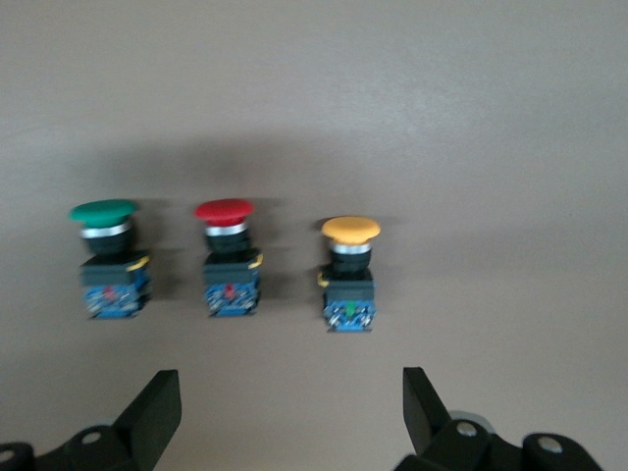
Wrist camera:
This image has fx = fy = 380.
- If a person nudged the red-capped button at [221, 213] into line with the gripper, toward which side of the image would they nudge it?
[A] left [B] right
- [B] right
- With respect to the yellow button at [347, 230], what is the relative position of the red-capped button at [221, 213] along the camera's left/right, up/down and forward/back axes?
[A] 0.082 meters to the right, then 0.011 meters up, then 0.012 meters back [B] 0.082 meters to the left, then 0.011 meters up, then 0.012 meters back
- [B] 0.082 meters to the left, then 0.011 meters up, then 0.012 meters back
